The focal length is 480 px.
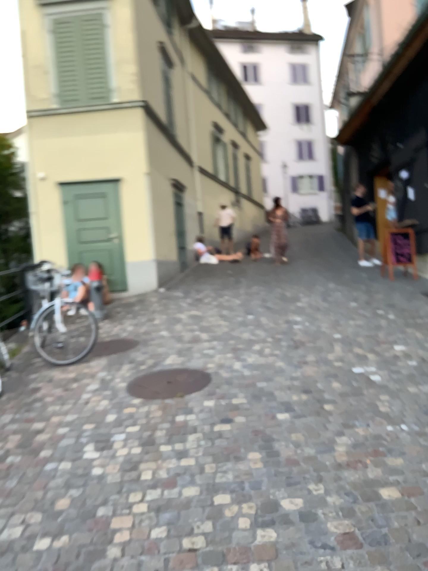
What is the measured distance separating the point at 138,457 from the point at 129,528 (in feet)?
2.25

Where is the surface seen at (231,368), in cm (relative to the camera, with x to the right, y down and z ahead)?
(17, 82, 444)

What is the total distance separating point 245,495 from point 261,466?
0.94 ft

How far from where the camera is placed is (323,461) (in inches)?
106

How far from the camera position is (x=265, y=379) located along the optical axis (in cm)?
408

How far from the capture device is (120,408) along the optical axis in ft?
12.2

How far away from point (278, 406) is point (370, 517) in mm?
1363

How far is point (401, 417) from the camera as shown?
3.18 meters

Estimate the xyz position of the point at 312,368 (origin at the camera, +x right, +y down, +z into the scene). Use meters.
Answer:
(0.88, 0.78, 4.27)

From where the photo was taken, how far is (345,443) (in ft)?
9.43

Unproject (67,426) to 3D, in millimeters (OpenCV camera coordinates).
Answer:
(-1050, 1053, 3467)

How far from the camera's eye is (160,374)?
14.4ft

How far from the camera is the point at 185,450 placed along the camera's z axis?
296 cm

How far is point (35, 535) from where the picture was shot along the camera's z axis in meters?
2.25

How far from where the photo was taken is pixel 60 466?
289 centimetres

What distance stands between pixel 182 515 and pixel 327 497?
0.71 metres
